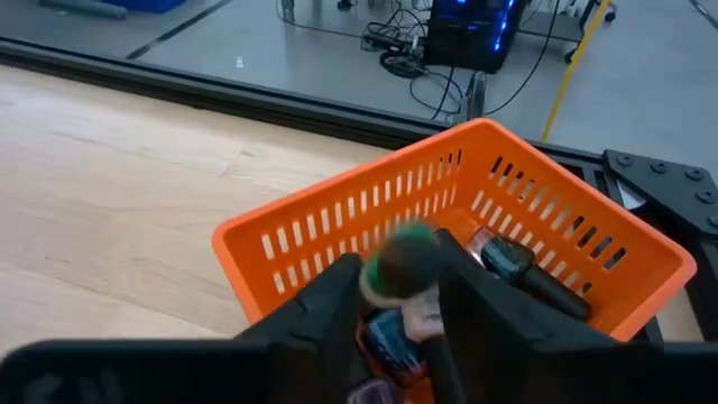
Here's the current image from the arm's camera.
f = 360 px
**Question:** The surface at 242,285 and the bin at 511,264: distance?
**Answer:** Approx. 5.0 inches

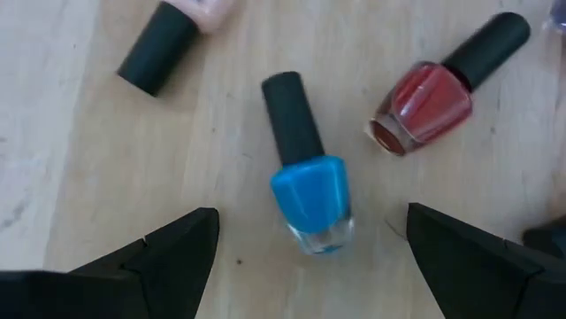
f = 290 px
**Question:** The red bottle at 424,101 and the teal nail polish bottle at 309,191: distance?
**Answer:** Approx. 2.0 inches

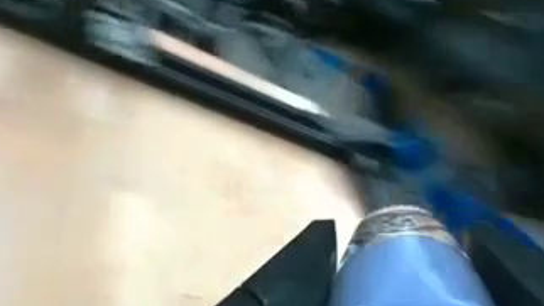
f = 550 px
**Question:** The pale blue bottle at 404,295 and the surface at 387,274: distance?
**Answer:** Approx. 0.2 inches

